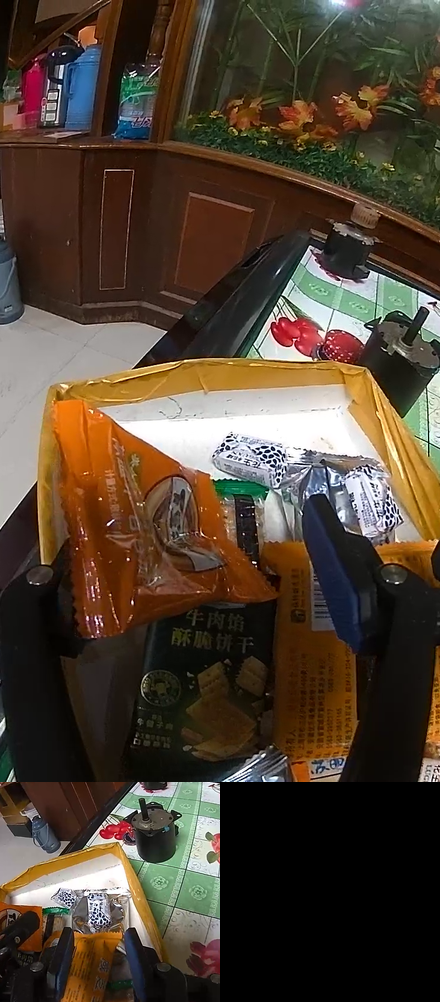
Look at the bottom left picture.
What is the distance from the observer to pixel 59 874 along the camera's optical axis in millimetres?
237

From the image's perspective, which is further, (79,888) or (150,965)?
(79,888)

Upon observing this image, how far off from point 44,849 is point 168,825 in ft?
5.100

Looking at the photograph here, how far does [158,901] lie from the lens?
0.692ft

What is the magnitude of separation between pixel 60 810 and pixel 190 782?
3.937 feet

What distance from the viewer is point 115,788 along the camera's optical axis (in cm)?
113.5

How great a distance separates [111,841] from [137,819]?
0.268ft

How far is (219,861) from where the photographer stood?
0.217m

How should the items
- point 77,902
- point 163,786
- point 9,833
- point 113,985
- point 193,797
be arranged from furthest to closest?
point 9,833, point 163,786, point 193,797, point 77,902, point 113,985

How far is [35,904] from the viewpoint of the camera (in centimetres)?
23.8

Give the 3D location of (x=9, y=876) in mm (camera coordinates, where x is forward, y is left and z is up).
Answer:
(1619, 1006, 147)

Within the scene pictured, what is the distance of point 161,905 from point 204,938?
64 mm

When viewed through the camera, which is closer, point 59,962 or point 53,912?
point 59,962

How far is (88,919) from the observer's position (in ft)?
0.598

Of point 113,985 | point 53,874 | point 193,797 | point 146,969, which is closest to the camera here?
point 146,969

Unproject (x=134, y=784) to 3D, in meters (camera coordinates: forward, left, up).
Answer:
(0.396, -0.066, 0.271)

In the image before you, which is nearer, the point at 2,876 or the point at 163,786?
the point at 163,786

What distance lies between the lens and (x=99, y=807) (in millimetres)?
1333

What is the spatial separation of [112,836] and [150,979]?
26.5 cm

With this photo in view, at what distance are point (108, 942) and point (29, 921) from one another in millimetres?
70

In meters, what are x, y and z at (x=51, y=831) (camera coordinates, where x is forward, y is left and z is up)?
(1.501, 0.518, 0.540)

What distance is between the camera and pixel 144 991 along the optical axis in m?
0.070

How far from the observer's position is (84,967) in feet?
0.429
